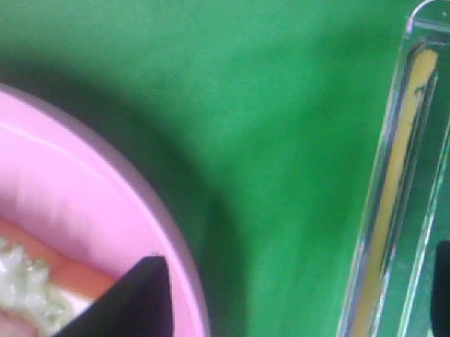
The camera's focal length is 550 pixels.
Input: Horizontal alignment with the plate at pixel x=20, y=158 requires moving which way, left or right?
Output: left
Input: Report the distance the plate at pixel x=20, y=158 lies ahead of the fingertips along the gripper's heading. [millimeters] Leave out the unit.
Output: 98
